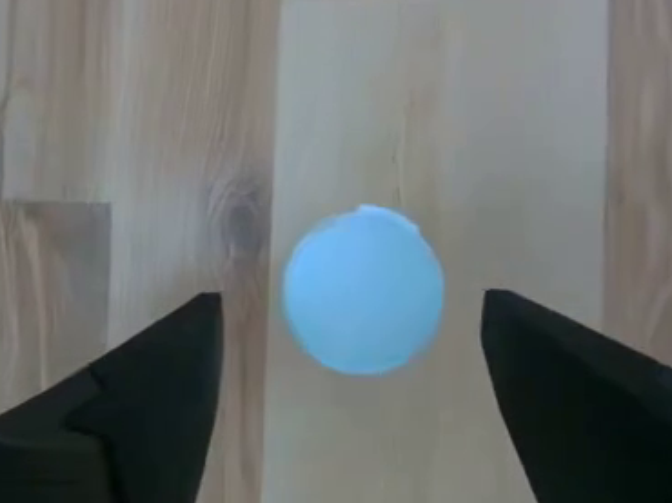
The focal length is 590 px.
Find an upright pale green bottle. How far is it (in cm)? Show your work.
Position in the image: (364, 291)
Opposite edges: (333, 219), (393, 369)
Apparent span = √((393 − 333)² + (369 − 219)²) = 162 px
Physical span ≈ 2.6 cm
Distance from the camera = focal length × physical span ÷ apparent span = 590 × 2.6 ÷ 162 = 9.5 cm
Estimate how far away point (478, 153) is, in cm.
15.7
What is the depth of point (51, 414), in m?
0.063
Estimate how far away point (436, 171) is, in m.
0.157
